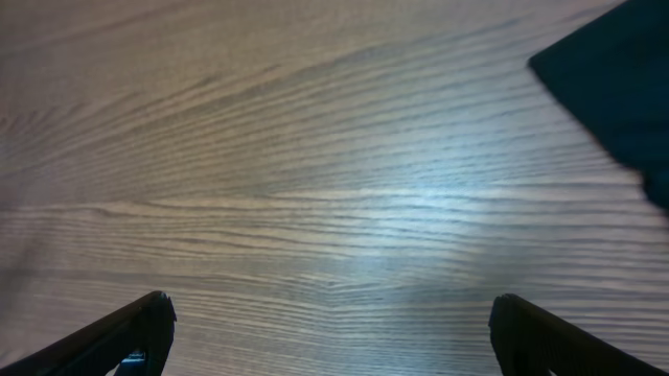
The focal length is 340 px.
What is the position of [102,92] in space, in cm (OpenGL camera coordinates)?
(-26.0, 10.7, -38.3)

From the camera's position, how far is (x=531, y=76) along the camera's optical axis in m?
0.24

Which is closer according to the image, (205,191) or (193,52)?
(205,191)

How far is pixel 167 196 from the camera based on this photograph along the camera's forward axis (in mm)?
334

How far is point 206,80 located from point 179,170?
9.3 centimetres

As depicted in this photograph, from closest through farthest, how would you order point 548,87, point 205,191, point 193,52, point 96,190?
point 548,87 → point 205,191 → point 193,52 → point 96,190

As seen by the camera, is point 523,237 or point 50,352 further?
point 523,237

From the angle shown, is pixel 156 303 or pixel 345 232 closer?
pixel 156 303

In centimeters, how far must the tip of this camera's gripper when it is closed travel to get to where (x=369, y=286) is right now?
17.2

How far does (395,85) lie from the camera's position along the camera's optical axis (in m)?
0.27

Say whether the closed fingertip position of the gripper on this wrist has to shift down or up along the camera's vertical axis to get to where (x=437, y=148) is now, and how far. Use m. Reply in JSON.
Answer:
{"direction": "up", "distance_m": 0.063}

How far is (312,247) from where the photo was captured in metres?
0.28

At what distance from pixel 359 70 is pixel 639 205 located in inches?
8.40

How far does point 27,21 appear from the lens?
447 mm

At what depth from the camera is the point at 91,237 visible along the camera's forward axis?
36.2 centimetres

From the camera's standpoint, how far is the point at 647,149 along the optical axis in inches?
8.05

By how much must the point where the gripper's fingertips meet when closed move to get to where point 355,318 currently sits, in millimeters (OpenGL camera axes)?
(19, -66, -165)

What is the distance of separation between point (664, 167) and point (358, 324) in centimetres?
22.1

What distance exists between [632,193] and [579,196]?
0.093ft

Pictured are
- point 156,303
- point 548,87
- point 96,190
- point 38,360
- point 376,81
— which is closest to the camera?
point 38,360

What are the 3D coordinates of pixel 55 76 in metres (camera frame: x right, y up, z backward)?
(-0.340, 0.136, -0.414)

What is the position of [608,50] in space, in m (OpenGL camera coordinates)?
(0.180, 0.088, -0.218)

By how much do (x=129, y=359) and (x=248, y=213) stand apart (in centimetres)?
22.6

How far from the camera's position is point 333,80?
289mm

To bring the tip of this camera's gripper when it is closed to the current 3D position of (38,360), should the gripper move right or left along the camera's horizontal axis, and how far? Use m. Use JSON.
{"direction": "left", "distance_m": 0.050}

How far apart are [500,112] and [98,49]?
436mm

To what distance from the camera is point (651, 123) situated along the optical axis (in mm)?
204
